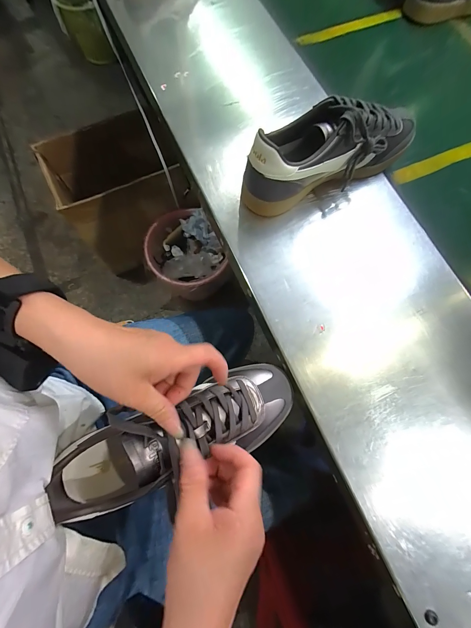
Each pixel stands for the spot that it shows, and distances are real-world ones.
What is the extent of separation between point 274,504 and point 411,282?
389 millimetres

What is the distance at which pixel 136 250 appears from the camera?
938mm

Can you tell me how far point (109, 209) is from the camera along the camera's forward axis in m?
0.768

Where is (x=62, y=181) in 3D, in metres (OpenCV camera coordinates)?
(-0.553, -0.423, 0.884)

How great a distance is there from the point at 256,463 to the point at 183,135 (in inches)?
18.77

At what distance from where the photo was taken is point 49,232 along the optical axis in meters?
1.158

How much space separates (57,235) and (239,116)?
1.028m

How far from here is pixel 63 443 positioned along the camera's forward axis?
30.0 centimetres

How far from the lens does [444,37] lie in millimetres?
588

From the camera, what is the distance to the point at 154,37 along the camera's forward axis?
64.8 cm

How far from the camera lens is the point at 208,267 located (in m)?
0.876

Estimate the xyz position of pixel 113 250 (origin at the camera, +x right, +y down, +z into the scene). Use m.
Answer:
(-0.406, -0.211, 0.925)

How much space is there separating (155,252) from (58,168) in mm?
396

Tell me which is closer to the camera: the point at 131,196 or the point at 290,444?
the point at 131,196

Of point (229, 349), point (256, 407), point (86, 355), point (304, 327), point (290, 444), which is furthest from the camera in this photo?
point (290, 444)

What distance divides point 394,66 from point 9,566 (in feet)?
3.170

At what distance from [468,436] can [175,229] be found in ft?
2.864

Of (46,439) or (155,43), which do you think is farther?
(155,43)

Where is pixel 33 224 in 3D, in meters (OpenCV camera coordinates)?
(-0.860, -0.381, 1.177)

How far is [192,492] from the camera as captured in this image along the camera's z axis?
0.704 feet

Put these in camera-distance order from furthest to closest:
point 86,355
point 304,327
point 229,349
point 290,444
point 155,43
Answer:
point 290,444 > point 155,43 > point 229,349 > point 304,327 > point 86,355

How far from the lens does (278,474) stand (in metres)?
0.441
